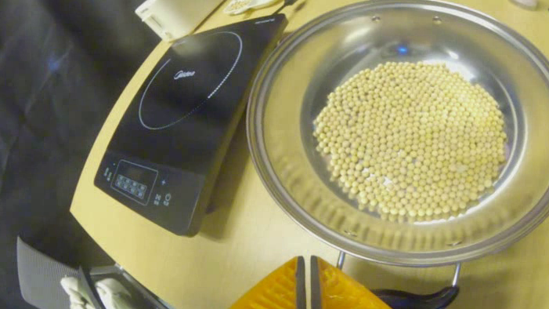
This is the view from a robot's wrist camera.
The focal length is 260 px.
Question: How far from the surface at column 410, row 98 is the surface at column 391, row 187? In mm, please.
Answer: Around 107 mm, point to point.

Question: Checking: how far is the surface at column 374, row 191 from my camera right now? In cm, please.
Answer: Estimated at 20.4 cm.

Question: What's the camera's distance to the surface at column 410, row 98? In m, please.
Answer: About 0.221 m.

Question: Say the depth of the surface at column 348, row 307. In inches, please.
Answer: The surface at column 348, row 307 sits about 3.3 in away.

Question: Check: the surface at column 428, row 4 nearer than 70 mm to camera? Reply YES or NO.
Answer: NO

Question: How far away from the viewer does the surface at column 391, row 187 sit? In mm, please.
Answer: About 198 mm from the camera.

